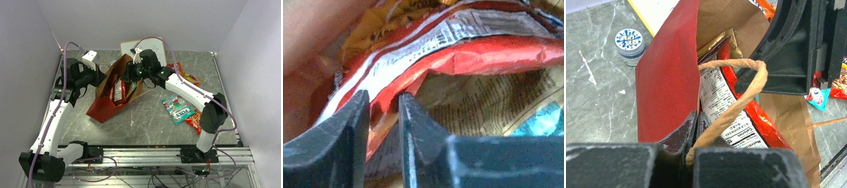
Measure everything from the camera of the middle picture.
Please say whether the long red chip bag @ [482, 54] lies to the right of the robot's hand.
[1] No [2] Yes
=> 2
How far ahead of your fingertips is the long red chip bag @ [482, 54], counting only the way the gripper faces? Use metres.
=> 0.012 m.
